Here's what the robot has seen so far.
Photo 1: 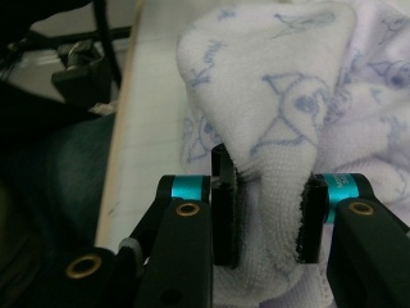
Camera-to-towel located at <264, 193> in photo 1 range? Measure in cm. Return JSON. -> {"answer_cm": 8.7}
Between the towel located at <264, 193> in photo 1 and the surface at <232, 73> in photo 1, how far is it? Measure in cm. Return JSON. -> {"answer_cm": 4.9}
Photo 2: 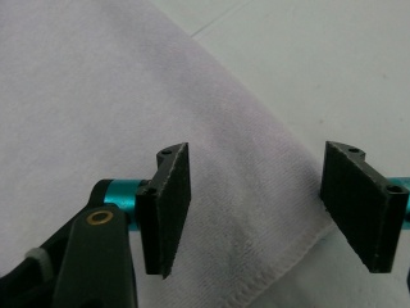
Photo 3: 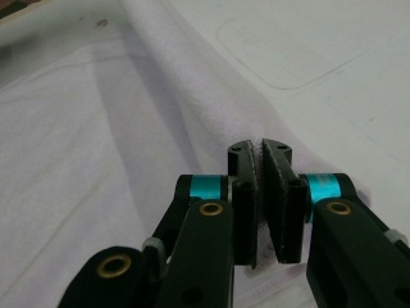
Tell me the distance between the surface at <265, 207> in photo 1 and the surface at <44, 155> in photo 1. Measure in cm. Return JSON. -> {"answer_cm": 35.4}
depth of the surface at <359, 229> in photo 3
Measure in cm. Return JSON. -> {"answer_cm": 5.9}
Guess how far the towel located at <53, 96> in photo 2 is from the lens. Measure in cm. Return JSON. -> {"answer_cm": 15.4}
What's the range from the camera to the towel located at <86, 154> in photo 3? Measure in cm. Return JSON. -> {"answer_cm": 24.8}
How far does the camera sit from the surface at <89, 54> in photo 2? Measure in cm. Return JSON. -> {"answer_cm": 16.3}
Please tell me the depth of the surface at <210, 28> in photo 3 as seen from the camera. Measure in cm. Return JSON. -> {"answer_cm": 32.0}
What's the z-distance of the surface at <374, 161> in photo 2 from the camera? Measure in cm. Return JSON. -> {"answer_cm": 10.8}
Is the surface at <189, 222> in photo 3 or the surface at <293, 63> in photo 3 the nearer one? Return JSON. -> {"answer": "surface at <189, 222> in photo 3"}
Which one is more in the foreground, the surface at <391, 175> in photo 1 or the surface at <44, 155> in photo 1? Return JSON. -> {"answer": "surface at <391, 175> in photo 1"}
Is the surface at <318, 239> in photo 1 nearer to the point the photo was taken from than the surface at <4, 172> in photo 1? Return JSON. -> {"answer": true}
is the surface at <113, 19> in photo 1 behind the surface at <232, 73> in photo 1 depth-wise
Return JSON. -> {"answer": true}
